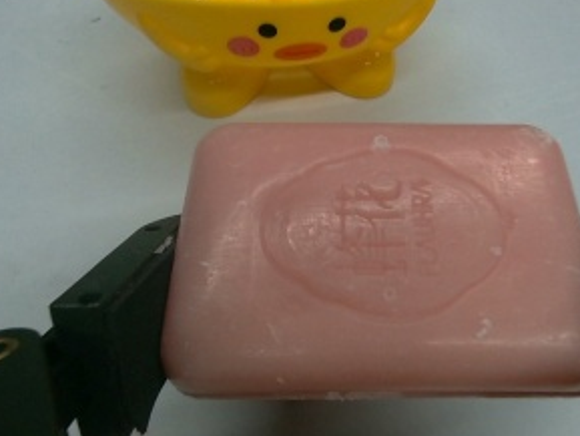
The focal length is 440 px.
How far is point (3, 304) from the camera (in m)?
0.134
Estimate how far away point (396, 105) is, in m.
0.182
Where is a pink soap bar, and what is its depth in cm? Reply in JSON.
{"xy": [384, 260], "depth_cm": 7.3}
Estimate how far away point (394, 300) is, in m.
0.070
